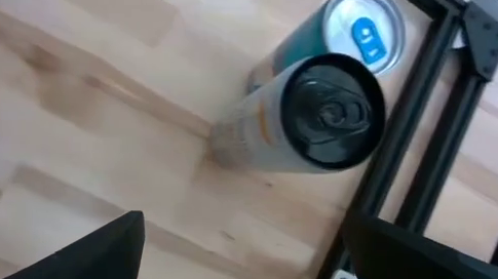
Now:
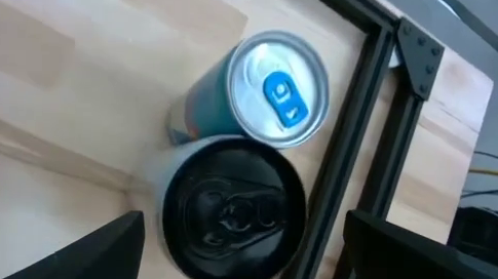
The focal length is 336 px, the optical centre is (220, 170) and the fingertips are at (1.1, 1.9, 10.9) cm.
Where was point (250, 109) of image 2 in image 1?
[339, 44]
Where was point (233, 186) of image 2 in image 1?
[331, 89]
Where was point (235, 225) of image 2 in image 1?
[332, 119]
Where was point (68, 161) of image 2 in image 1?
[166, 109]
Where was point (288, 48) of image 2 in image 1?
[372, 2]
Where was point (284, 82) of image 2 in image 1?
[369, 27]
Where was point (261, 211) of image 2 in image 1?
[350, 113]
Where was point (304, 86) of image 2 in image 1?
[384, 33]
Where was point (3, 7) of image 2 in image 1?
out of view
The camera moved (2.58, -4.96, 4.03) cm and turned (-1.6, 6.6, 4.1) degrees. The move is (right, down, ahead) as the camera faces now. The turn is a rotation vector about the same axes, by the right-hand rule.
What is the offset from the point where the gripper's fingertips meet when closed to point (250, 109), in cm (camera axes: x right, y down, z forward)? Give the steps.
Same point in image 1: (339, 44)
Lens distortion: small
Without the rotation = (339, 44) rotated by (1.6, -6.6, -4.1) degrees = (289, 31)
Shift in y = 31 − 109 = -78 px
Pixels from centre = 31 − 170 = -139 px
Depth = (focal length × move down − pixels from centre × move ahead) / shift = (336 × (-4.96) − (-139) × 4.03) / (-78) = (-1666.56 − (-560.17)) / (-78) = -1106.39 / (-78) = 14.2 cm
Right of the camera = (x − centre x) × depth / focal length = (250 − 220) × 14.2 / 336 = 1.3 cm
Down from the camera = (y − centre y) × depth / focal length = (109 − 170) × 14.2 / 336 = -2.6 cm
Offset = (right, down, depth) − fingertips = (1.3, -2.6, 14.2) − (1.1, 1.9, 10.9) = (0.2, -4.5, 3.3) cm
Is that point where the fingertips would close? no
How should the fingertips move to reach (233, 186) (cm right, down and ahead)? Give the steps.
Same point in image 1: (331, 89)
Lens distortion: small
Without the rotation = (331, 89) rotated by (1.6, -6.6, -4.1) degrees = (284, 75)
Shift in y = 75 − 186 = -111 px
Pixels from centre = 75 − 170 = -95 px
Depth = (focal length × move down − pixels from centre × move ahead) / shift = (336 × (-4.96) − (-95) × 4.03) / (-111) = (-1666.56 − (-382.85)) / (-111) = -1283.71 / (-111) = 11.6 cm
Right of the camera = (x − centre x) × depth / focal length = (233 − 220) × 11.6 / 336 = 0.4 cm
Down from the camera = (y − centre y) × depth / focal length = (186 − 170) × 11.6 / 336 = 0.6 cm
Offset = (right, down, depth) − fingertips = (0.4, 0.6, 11.6) − (1.1, 1.9, 10.9) = (-0.7, -1.3, 0.7) cm
Is that point where the fingertips would close? maybe
